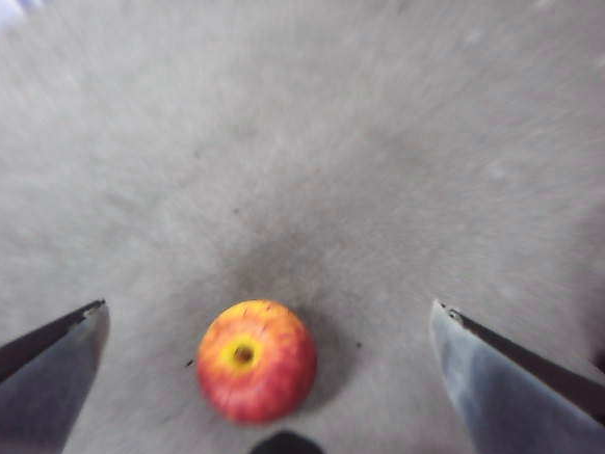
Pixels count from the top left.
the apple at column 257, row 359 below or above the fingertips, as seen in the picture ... Below.
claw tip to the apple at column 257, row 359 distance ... 0.14 metres.
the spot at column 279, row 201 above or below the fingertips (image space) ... Above.
